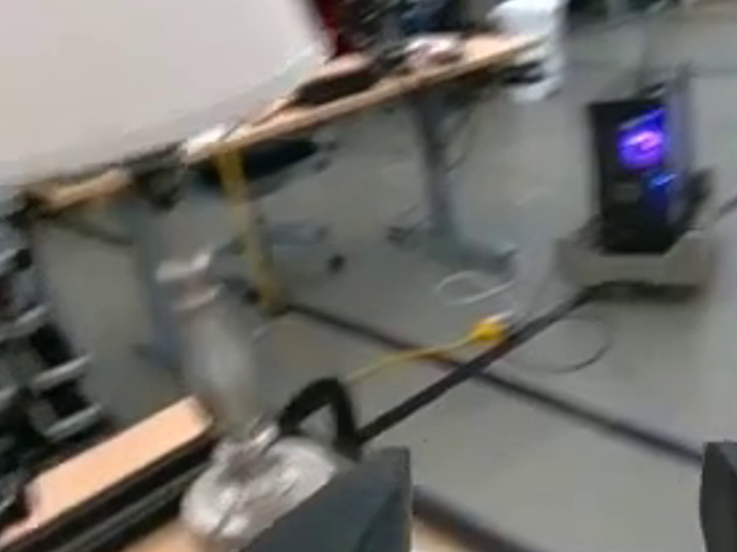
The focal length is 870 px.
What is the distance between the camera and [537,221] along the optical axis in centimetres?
352.2

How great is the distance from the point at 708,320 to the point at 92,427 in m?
1.891

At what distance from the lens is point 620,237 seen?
2833 millimetres

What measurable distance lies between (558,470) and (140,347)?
1649 mm

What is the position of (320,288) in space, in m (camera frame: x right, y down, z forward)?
(-0.175, 0.052, 3.395)

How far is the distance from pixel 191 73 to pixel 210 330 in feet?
0.746

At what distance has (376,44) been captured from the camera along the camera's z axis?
10.867ft

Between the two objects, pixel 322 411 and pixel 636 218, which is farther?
pixel 636 218

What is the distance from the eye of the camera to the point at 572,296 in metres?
2.972

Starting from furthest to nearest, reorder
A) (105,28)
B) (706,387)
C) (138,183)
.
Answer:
(706,387), (138,183), (105,28)

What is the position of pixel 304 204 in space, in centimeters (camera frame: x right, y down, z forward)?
(-29.8, -33.9, 431.5)

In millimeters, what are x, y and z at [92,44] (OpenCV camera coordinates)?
(-155, -131, 523)

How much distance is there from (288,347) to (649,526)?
1.467 meters

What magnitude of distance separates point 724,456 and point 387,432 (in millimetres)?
2398

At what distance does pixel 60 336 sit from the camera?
2444 millimetres

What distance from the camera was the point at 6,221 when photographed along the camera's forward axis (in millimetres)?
2329

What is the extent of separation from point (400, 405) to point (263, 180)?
1.398 m

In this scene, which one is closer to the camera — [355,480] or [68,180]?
[355,480]

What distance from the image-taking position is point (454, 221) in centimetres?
339.3

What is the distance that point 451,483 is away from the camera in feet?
7.251

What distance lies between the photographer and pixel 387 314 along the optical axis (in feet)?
10.183

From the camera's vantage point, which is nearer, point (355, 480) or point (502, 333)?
point (355, 480)

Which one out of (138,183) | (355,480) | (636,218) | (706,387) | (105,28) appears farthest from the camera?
(636,218)
